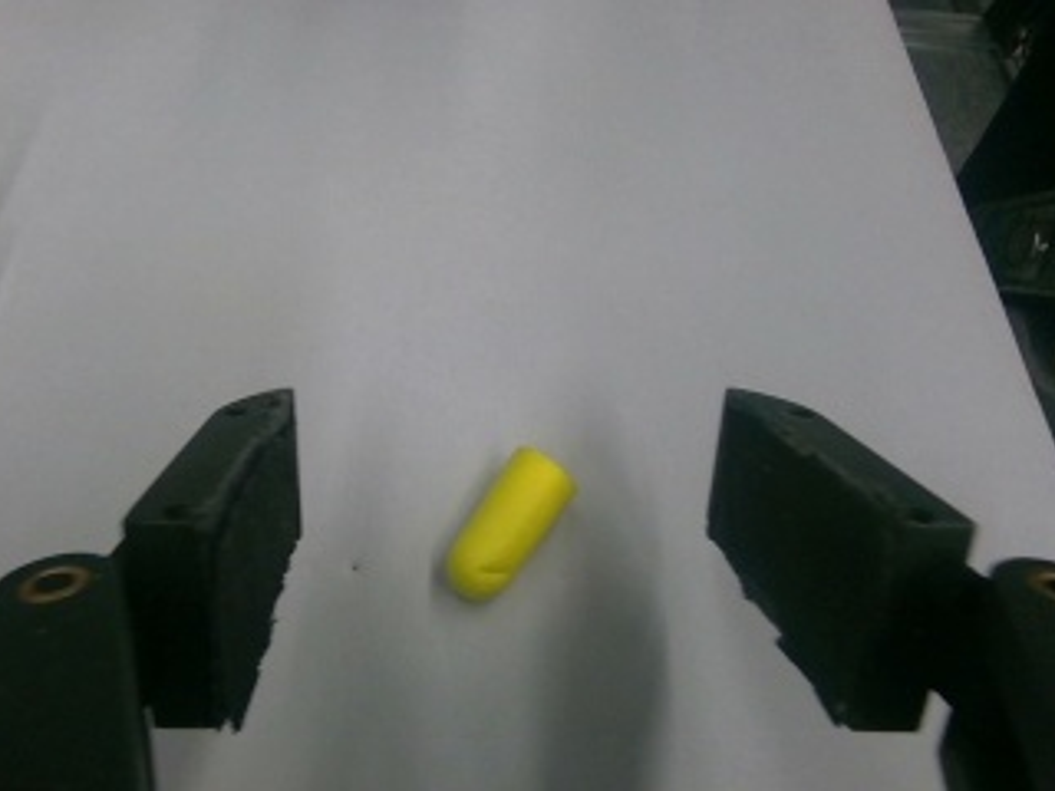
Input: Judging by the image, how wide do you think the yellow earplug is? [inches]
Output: 0.4
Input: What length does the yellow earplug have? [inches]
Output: 1.1
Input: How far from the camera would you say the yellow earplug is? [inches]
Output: 4.6
